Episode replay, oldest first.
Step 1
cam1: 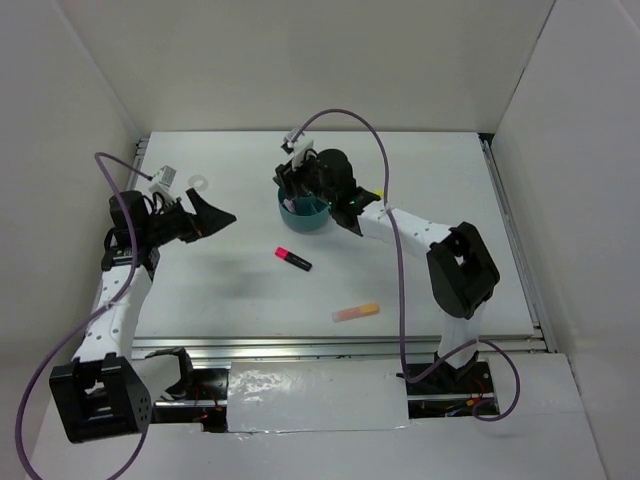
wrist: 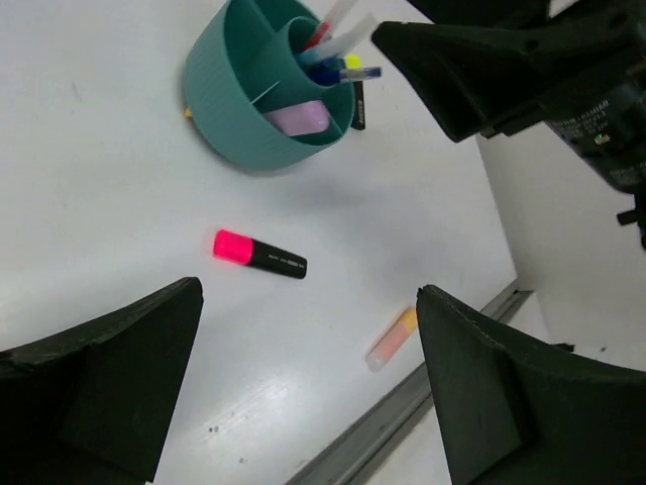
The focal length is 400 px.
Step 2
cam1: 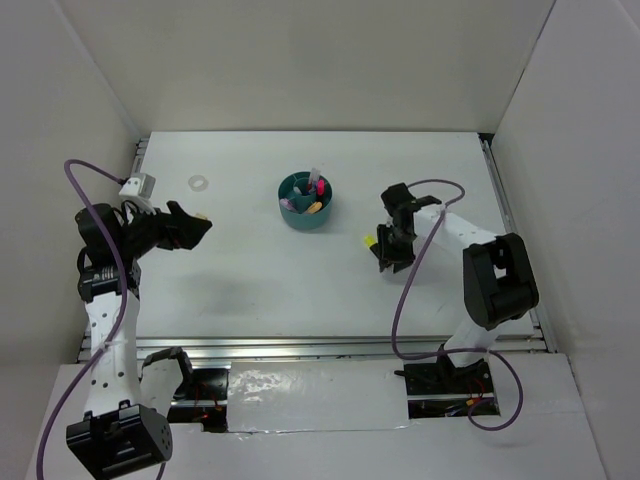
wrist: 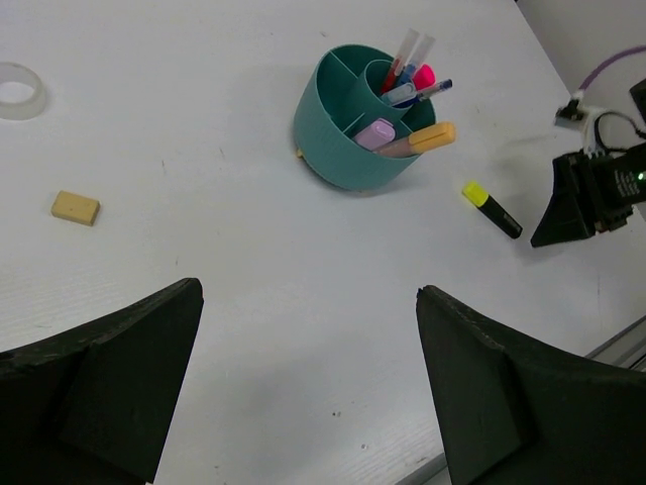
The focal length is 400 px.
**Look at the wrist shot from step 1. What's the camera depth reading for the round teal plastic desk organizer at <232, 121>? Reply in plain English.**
I'd say 0.330m.

